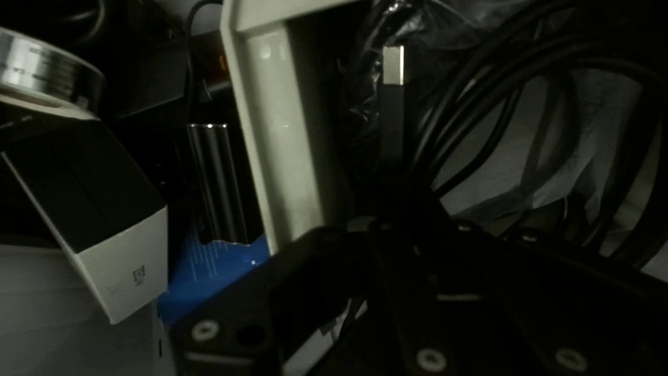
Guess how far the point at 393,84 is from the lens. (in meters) 0.142 m.
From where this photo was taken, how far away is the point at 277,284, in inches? 3.8 in.
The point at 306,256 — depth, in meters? 0.107 m.
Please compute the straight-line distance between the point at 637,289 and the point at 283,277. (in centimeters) 8.9 cm.
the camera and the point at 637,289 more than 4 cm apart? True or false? True.
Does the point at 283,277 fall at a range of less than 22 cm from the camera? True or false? True.
